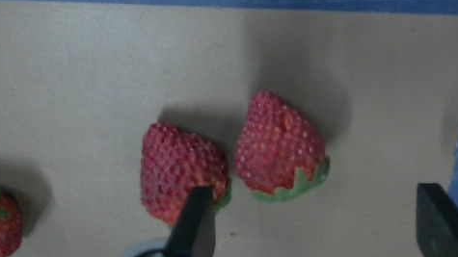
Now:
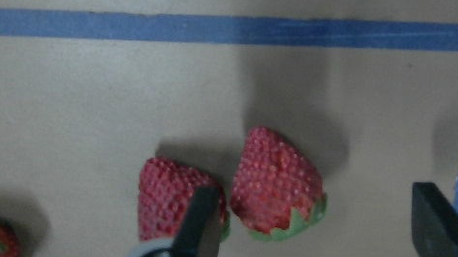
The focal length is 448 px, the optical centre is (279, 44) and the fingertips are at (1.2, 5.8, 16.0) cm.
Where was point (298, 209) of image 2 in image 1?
[302, 168]
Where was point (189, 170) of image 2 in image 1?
[192, 136]
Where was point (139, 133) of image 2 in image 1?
[143, 99]
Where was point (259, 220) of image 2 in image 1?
[263, 180]
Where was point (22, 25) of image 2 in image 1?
out of view
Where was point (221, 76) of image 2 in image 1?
[225, 40]
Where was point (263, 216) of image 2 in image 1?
[267, 176]
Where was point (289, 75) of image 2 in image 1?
[293, 39]
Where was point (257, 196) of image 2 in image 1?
[262, 157]
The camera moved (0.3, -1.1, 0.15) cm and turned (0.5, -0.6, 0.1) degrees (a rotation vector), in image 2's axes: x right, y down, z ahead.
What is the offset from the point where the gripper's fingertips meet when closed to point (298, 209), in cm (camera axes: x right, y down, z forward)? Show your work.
In image 1: (302, 168)
Lens distortion: small
Without the rotation = (302, 168) rotated by (-0.5, 0.6, -0.1) degrees = (307, 172)
Parallax in y = 172 - 209 = -37 px
Pixels from centre = 172 - 44 = 128 px
Depth = (focal length × move down - pixels from centre × move ahead) / parallax = (448 × (-1.1) - 128 × 0.15) / (-37) = (-492.8 - 19.2) / (-37) = -512 / (-37) = 13.8 cm
Right of the camera = (x - centre x) × depth / focal length = (298 - 279) × 13.8 / 448 = 0.6 cm
Down from the camera = (y - centre y) × depth / focal length = (209 - 44) × 13.8 / 448 = 5.1 cm
Offset = (right, down, depth) - fingertips = (0.6, 5.1, 13.8) - (1.2, 5.8, 16.0) = (-0.6, -0.7, -2.2) cm
Between the fingers? yes
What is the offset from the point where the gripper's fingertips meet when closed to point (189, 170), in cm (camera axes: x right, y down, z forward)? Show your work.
In image 1: (192, 136)
Lens distortion: small
Without the rotation = (192, 136) rotated by (-0.5, 0.6, -0.1) degrees = (197, 140)
Parallax in y = 140 - 170 = -30 px
Pixels from centre = 140 - 44 = 96 px
Depth = (focal length × move down - pixels from centre × move ahead) / parallax = (448 × (-1.1) - 96 × 0.15) / (-30) = (-492.8 - 14.4) / (-30) = -507.2 / (-30) = 16.9 cm
Right of the camera = (x - centre x) × depth / focal length = (189 - 279) × 16.9 / 448 = -3.4 cm
Down from the camera = (y - centre y) × depth / focal length = (170 - 44) × 16.9 / 448 = 4.8 cm
Offset = (right, down, depth) - fingertips = (-3.4, 4.8, 16.9) - (1.2, 5.8, 16.0) = (-4.6, -1.0, 0.9) cm
Between the fingers? maybe
